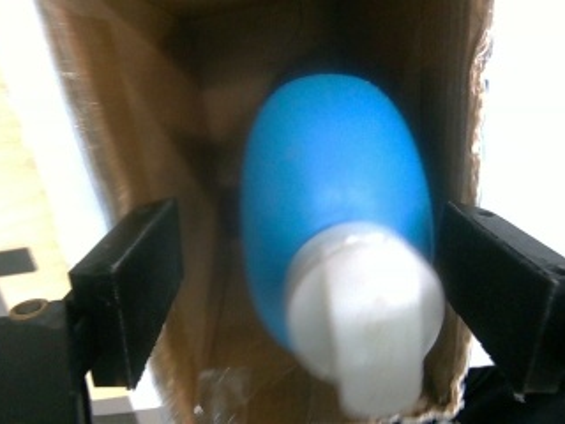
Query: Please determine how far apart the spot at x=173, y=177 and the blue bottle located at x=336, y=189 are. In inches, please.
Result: 3.3 in
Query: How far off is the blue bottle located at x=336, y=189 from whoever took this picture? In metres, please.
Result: 0.095 m
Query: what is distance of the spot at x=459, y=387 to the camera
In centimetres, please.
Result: 12.4 cm
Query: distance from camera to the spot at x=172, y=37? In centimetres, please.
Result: 18.6 cm
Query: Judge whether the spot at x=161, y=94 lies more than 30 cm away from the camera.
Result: nope
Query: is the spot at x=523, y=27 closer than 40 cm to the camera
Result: yep
